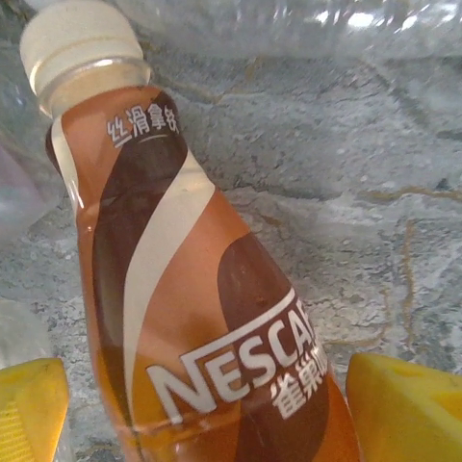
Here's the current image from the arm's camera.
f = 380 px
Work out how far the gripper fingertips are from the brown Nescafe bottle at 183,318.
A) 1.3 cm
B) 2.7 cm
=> B
